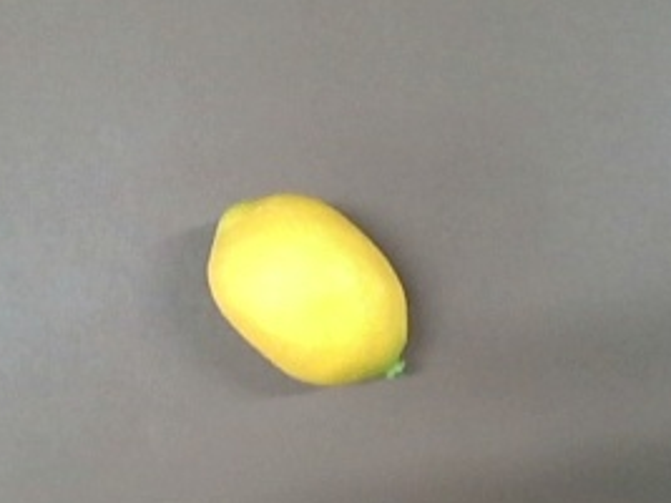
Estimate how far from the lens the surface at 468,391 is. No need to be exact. 42 centimetres
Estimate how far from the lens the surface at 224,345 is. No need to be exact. 41 centimetres
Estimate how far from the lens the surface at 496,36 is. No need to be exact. 42 centimetres
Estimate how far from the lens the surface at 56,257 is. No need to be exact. 41 centimetres
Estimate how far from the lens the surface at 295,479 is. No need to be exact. 41 centimetres
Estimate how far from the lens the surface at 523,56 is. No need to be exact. 42 centimetres
